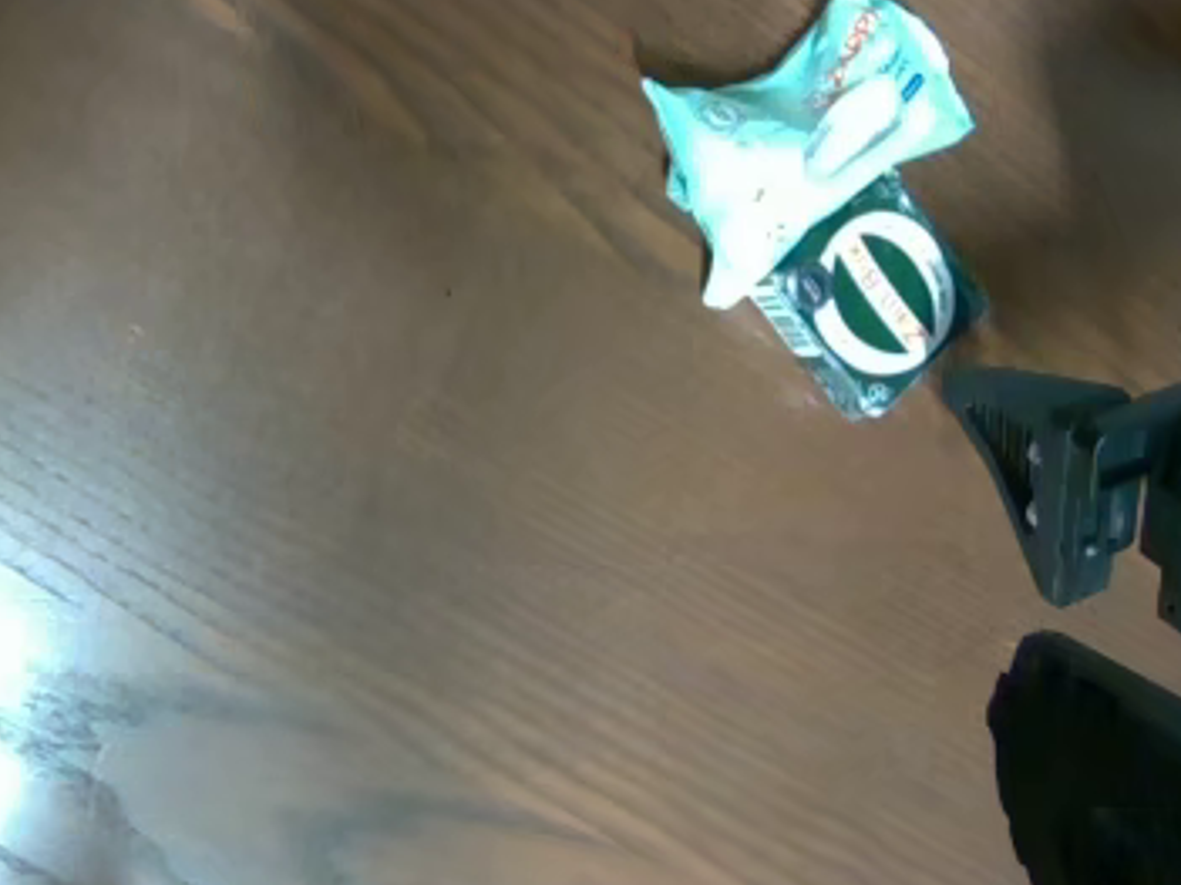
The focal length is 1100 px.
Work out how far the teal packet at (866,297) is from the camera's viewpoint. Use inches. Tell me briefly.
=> Relative to the camera, the teal packet at (866,297) sits at a depth of 14.8 inches.
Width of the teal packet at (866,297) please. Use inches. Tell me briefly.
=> The true width of the teal packet at (866,297) is 2.6 inches.
